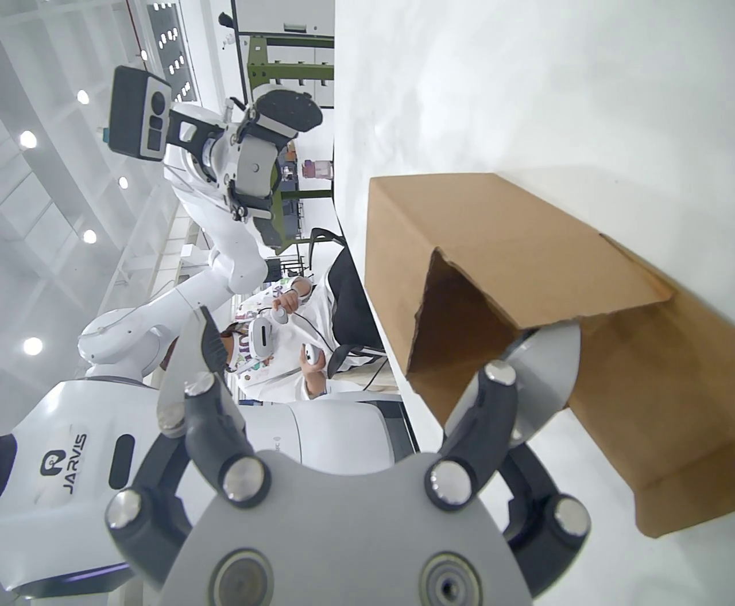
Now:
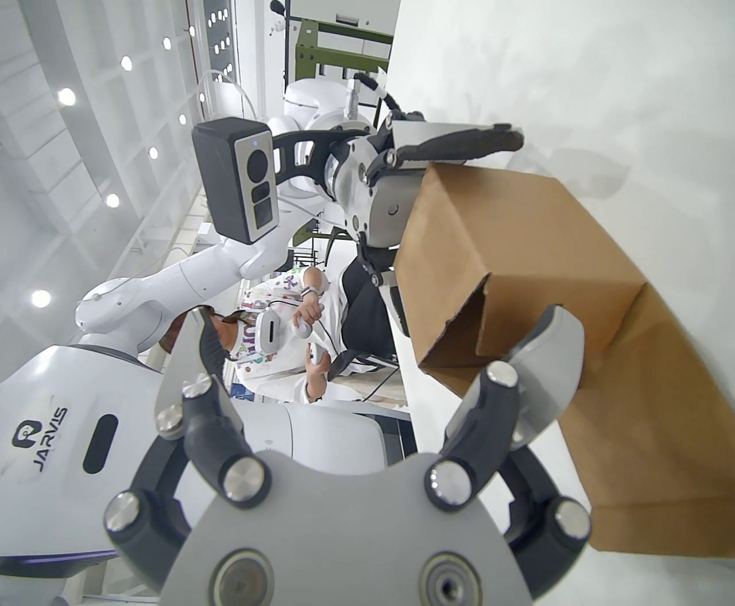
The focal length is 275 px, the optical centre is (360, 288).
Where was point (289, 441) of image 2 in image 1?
[296, 439]
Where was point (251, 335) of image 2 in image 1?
[246, 344]
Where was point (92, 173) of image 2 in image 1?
[64, 212]
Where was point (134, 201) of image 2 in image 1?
[111, 234]
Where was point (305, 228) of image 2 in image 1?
[287, 235]
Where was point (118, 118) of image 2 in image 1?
[82, 153]
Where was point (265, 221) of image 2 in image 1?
moved
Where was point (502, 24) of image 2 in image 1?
[413, 40]
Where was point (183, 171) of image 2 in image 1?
[156, 197]
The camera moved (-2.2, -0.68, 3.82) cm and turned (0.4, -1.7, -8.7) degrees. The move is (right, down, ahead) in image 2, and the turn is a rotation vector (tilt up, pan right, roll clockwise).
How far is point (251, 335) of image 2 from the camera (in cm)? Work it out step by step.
Same point in image 1: (246, 344)
Lens distortion: small
Corrected for the turn = (246, 344) rotated by (-0.4, 1.7, 8.7) degrees = (248, 328)
Disparity in y = 328 - 335 = -7 px, too small to triangulate
Depth ≈ 99.8 cm
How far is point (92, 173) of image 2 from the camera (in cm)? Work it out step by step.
Same point in image 1: (64, 212)
Lens distortion: too large to triangulate
Depth ≈ 396.5 cm
